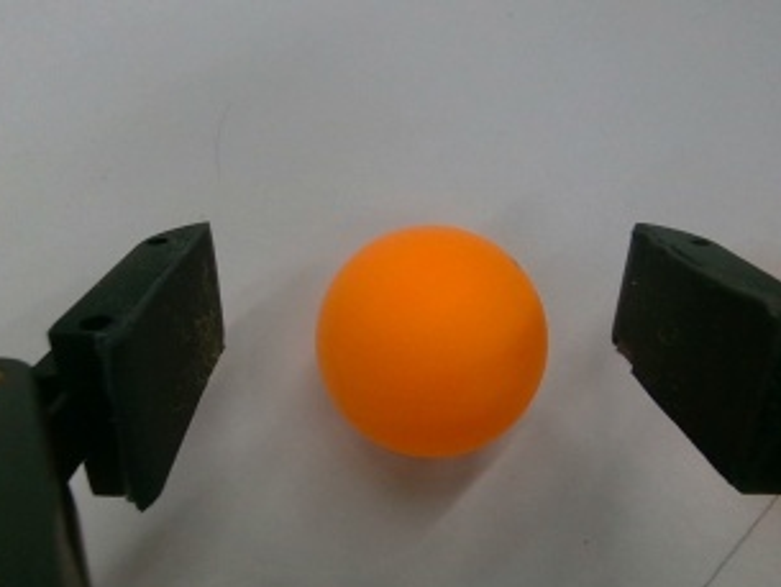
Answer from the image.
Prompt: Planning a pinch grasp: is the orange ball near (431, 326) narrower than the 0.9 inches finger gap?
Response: No

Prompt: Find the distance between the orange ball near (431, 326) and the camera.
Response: The z-distance from the camera to the orange ball near (431, 326) is 3.3 inches.

